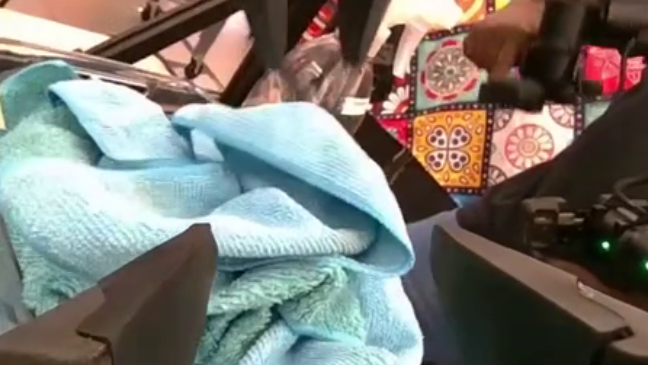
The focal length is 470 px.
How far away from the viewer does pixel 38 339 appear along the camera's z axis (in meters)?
0.056

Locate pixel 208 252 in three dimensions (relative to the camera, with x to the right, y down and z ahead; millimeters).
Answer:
(-25, 15, 101)

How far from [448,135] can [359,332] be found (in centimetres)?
178.3

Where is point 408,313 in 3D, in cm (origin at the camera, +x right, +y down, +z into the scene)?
(4.5, 7.1, 26.3)

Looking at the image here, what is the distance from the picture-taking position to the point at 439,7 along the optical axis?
296 millimetres

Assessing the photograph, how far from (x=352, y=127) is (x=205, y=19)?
17.4 cm

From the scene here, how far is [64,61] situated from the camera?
0.257 meters

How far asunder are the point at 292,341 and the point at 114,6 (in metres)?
2.692

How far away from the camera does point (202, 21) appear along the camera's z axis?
410 mm

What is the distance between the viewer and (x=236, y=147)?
214 mm

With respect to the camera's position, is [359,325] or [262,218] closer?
[262,218]

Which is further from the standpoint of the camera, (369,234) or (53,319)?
(369,234)

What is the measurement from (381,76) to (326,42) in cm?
4.5

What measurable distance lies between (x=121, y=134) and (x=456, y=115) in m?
1.794

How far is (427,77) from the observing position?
6.410 feet

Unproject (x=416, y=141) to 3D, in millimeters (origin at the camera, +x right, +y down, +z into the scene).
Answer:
(376, -169, 1993)

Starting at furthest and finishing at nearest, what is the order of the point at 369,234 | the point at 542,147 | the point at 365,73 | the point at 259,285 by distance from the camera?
the point at 542,147 → the point at 365,73 → the point at 369,234 → the point at 259,285

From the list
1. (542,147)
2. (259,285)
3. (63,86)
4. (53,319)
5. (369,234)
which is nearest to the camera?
(53,319)

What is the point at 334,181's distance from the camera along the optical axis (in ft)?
0.681

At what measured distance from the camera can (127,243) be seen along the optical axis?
0.143m

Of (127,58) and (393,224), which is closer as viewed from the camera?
(393,224)

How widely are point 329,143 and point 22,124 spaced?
15.6cm

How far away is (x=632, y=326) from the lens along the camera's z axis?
0.216ft
